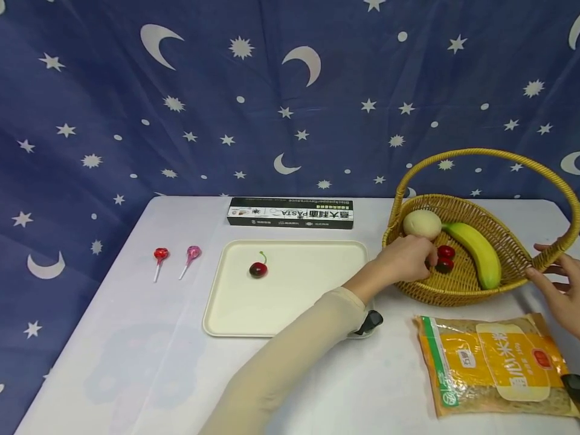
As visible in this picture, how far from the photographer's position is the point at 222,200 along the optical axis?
741 mm

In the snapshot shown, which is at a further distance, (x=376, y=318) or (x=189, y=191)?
(x=189, y=191)

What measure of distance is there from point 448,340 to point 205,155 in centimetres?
59.6

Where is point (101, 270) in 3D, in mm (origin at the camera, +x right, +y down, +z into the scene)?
(-379, 118, 618)

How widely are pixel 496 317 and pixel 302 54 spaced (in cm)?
58.7

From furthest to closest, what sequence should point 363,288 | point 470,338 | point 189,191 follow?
point 189,191 > point 470,338 > point 363,288

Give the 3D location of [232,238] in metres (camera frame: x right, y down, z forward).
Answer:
(-0.123, 0.050, 0.645)

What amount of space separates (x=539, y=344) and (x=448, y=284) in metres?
0.16

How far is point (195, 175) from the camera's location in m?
0.68

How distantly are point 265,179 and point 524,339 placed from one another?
590mm

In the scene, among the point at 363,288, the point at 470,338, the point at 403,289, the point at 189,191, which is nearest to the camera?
the point at 363,288

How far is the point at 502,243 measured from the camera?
0.53 meters

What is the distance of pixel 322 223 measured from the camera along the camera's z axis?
639mm

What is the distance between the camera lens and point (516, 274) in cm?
50.6

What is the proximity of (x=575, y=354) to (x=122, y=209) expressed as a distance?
0.92 meters

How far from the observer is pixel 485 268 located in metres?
0.51

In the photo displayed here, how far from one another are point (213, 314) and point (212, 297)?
1.39 inches

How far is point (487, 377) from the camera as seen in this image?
40.1 cm

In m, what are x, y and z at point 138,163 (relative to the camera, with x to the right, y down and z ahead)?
(-0.335, -0.134, 0.675)

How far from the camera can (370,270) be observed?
0.42 meters

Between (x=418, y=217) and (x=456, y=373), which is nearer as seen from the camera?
(x=456, y=373)

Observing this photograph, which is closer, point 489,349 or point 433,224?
point 489,349

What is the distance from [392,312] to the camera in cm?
51.4
